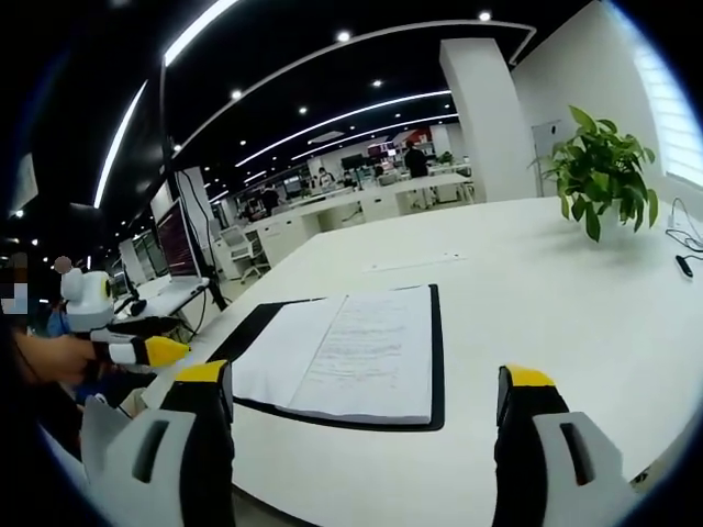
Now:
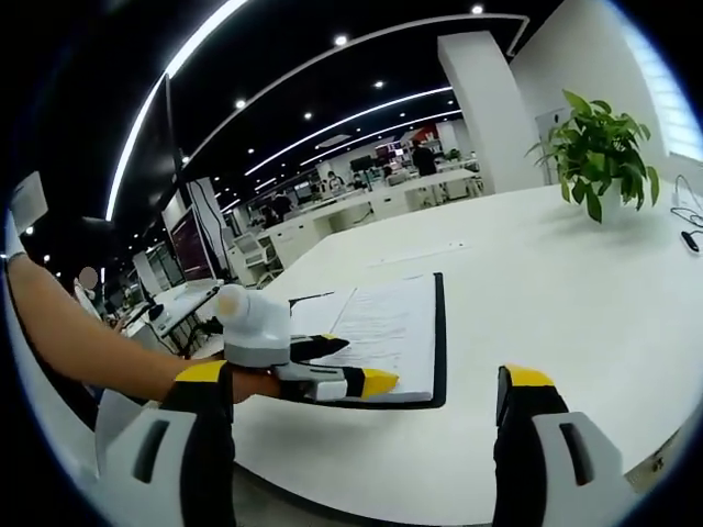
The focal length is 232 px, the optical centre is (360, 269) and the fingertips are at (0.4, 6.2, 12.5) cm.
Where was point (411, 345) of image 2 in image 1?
[407, 363]
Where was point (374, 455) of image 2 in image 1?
[368, 475]
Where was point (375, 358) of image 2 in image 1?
[370, 376]
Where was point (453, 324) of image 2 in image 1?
[449, 341]
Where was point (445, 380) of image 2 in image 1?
[443, 402]
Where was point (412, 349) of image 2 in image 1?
[409, 368]
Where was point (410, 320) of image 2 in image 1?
[405, 334]
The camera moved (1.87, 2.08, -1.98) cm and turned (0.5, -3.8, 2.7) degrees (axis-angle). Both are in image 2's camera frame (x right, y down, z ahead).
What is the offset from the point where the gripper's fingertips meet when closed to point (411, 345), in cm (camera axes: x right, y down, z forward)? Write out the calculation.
Same point in image 1: (407, 363)
Lens distortion: too large to triangulate
Depth by eye ≈ 30.6 cm
Right of the camera ≈ 7.0 cm
Down from the camera ≈ 10.6 cm
Offset = (right, down, depth) − fingertips = (7.0, 10.6, 30.6) − (0.4, 6.2, 12.5) = (6.6, 4.4, 18.1) cm
Would closing now pinch that exact spot? no
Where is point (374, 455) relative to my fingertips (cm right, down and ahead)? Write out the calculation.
Same point in image 1: (368, 475)
Lens distortion: too large to triangulate
Depth by eye ≈ 18.1 cm
Right of the camera ≈ 1.3 cm
Down from the camera ≈ 19.0 cm
Offset = (right, down, depth) − fingertips = (1.3, 19.0, 18.1) − (0.4, 6.2, 12.5) = (0.9, 12.8, 5.6) cm
Would closing now pinch that exact spot? no
